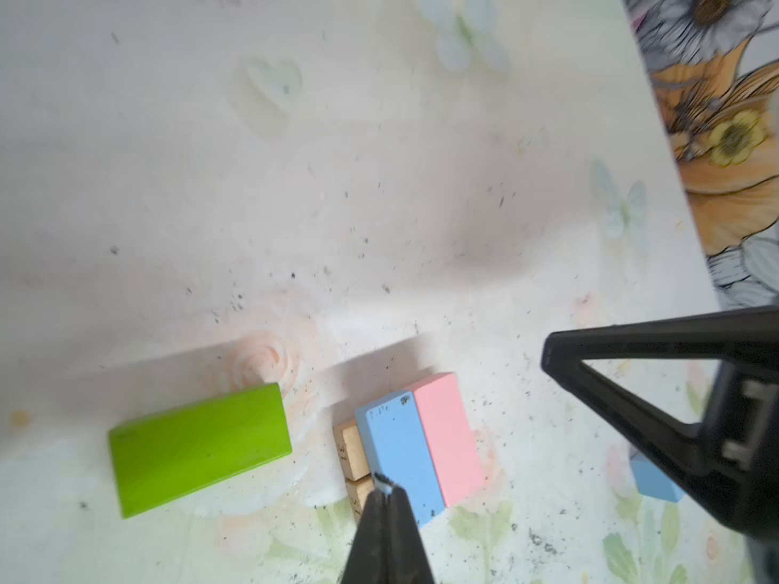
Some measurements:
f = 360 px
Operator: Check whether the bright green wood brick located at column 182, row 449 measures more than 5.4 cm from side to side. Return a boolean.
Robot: False
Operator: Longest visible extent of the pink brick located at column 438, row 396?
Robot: 6.3 cm
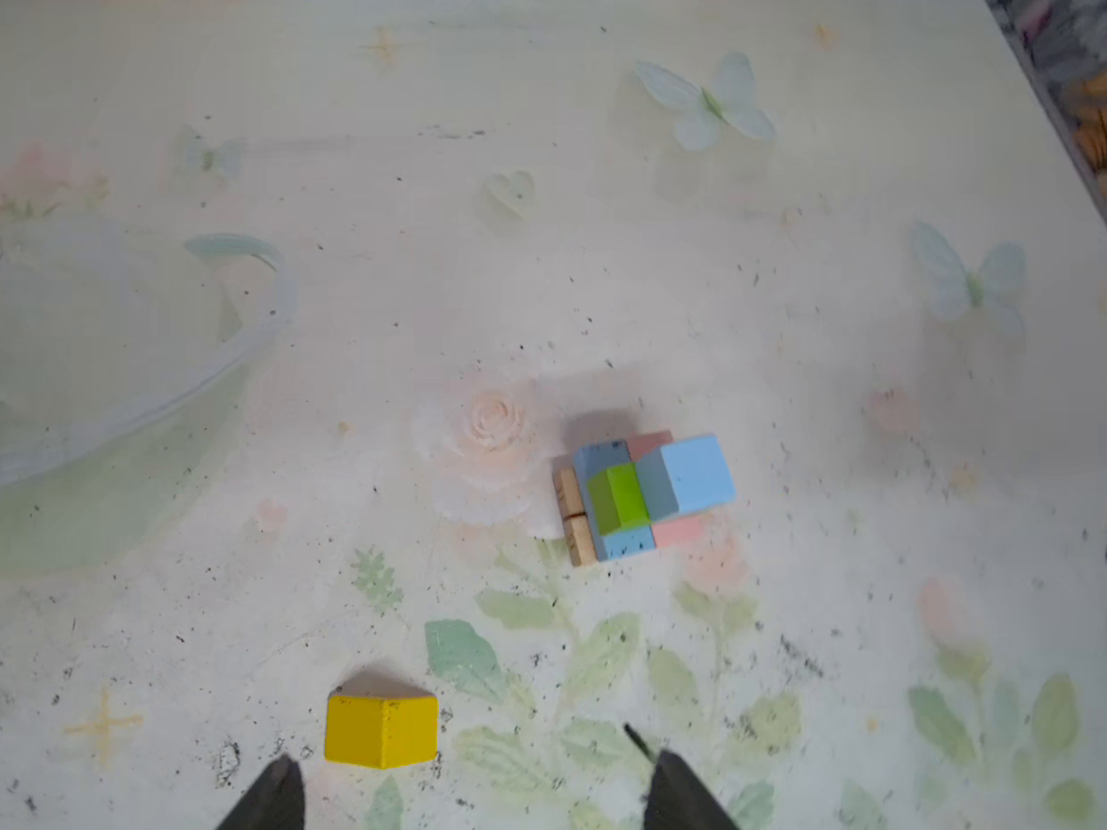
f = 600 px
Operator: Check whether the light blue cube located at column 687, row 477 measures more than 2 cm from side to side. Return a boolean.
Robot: True
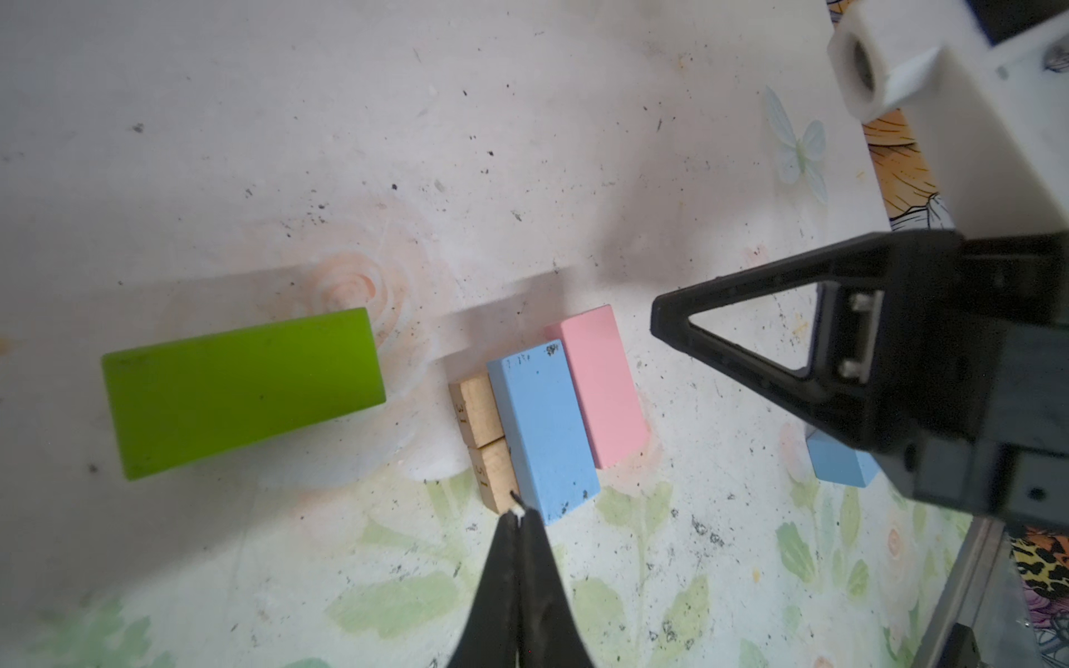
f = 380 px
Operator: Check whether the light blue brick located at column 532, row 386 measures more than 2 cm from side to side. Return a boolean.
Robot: True
